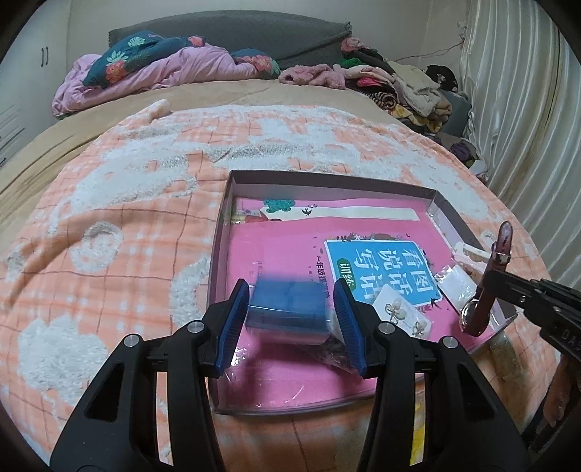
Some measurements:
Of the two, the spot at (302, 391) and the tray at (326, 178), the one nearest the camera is the spot at (302, 391).
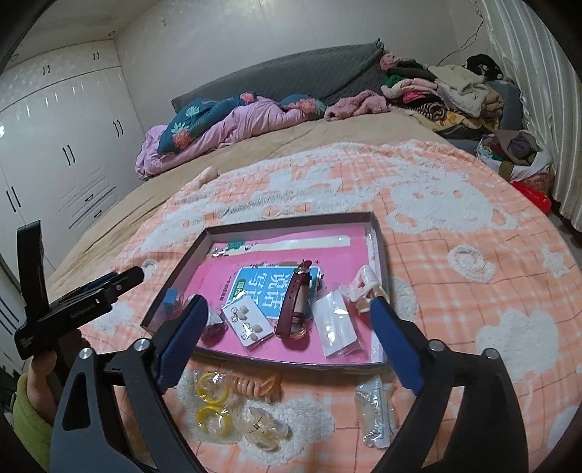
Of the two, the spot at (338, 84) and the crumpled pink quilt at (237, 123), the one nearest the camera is the crumpled pink quilt at (237, 123).
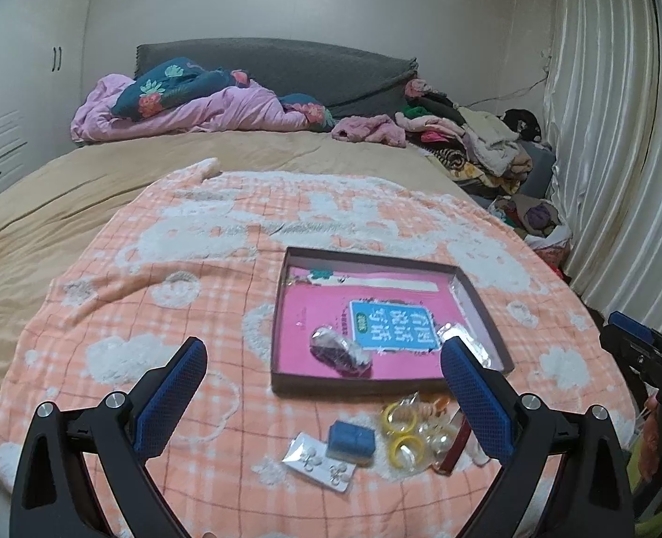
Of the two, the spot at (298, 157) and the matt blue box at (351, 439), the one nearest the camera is the matt blue box at (351, 439).
